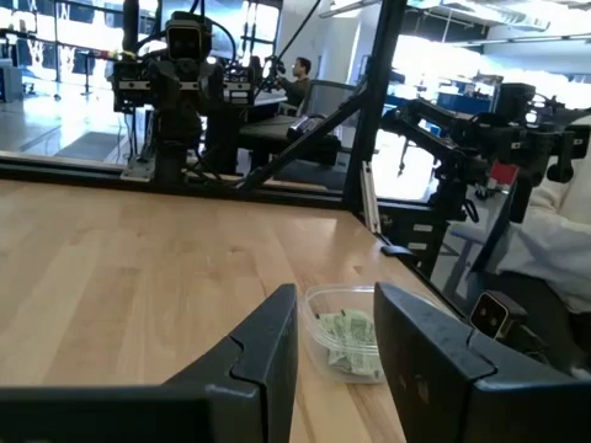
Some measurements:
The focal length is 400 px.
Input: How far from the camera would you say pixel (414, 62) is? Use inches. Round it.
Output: It's roughly 176 in from the lens.
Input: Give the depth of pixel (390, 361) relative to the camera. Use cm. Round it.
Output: Estimated at 9 cm.
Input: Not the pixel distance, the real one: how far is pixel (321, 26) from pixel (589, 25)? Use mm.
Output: About 3003 mm apart.
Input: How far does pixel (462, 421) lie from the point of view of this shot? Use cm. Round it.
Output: I'd say 6 cm.
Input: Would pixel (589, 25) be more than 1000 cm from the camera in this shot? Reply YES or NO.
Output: NO
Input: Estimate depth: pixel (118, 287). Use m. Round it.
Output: Its depth is about 0.43 m.
